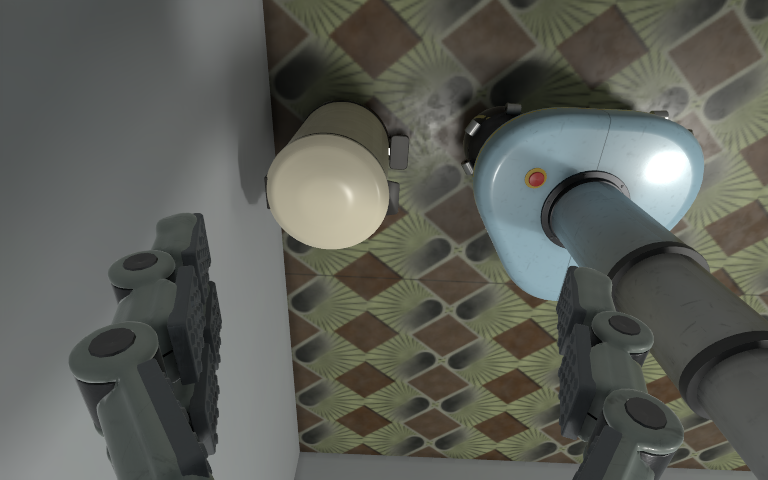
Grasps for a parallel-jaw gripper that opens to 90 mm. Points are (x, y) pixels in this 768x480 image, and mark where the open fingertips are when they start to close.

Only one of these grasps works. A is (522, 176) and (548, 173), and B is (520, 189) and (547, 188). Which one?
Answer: A

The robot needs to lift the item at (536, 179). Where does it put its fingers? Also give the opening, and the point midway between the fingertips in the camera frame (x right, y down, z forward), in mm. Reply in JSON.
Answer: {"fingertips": [[524, 186], [546, 170]], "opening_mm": 57, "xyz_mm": [334, -135, 929]}

